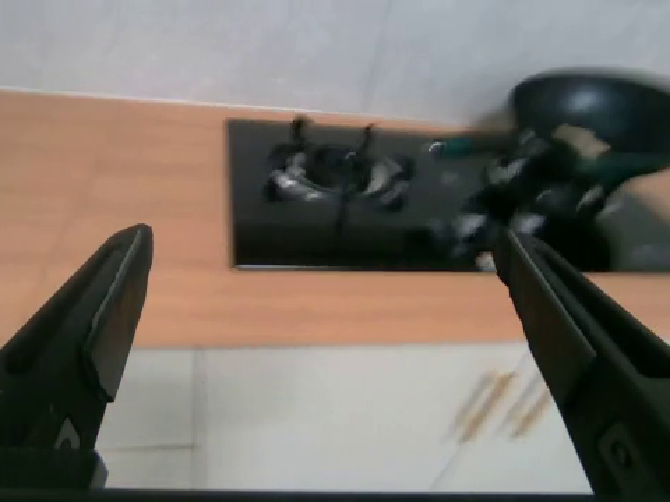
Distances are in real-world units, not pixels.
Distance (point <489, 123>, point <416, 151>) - 282 mm
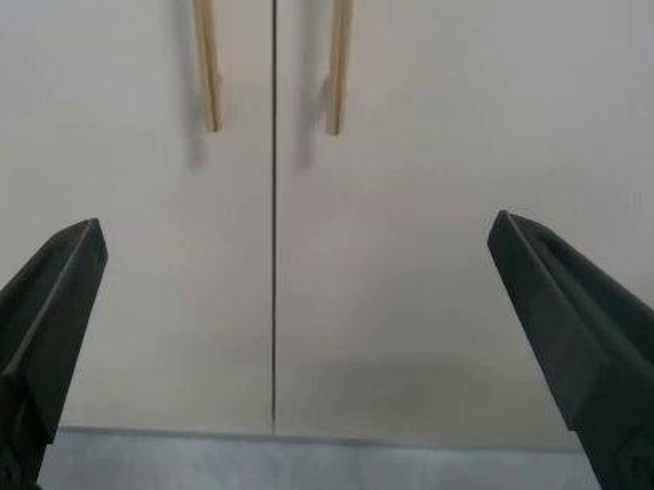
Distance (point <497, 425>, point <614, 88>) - 442 mm
